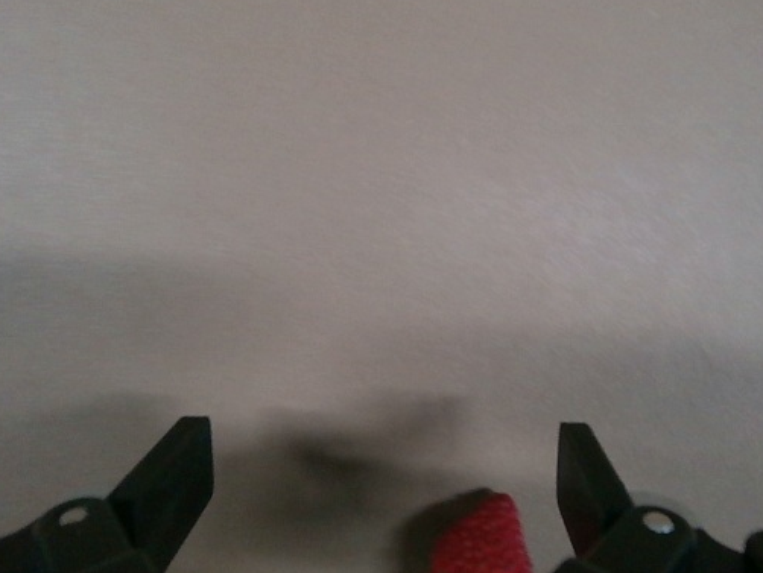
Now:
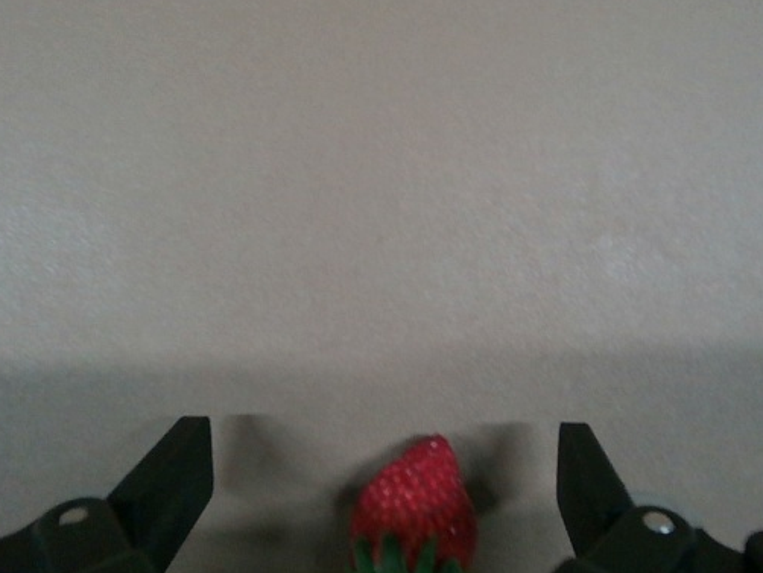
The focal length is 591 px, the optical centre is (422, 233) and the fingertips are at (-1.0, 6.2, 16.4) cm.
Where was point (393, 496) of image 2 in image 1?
[474, 548]
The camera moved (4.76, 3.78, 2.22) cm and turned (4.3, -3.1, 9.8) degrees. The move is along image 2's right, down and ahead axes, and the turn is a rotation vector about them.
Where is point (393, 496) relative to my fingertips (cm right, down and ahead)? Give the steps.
Match in image 1: (474, 548)
Lens distortion: small
Corrected for the turn = (474, 548) rotated by (-4.3, 3.1, -9.8) degrees = (569, 593)
Shift in x = 569 − 393 = 176 px
Pixels from centre = 569 − 422 = 147 px
Depth = (focal length × move right − pixels from centre × move ahead) / shift = (591 × 4.76 − 147 × 2.22) / 176 = (2813.16 − 326.34) / 176 = 2486.82 / 176 = 14.1 cm
Right of the camera = (x − centre x) × depth / focal length = (393 − 422) × 14.1 / 591 = -0.7 cm
Down from the camera = (y − centre y) × depth / focal length = (496 − 233) × 14.1 / 591 = 6.3 cm
Offset = (right, down, depth) − fingertips = (-0.7, 6.3, 14.1) − (-1.0, 6.2, 16.4) = (0.3, 0.1, -2.3) cm
Would closing now pinch that exact spot? yes
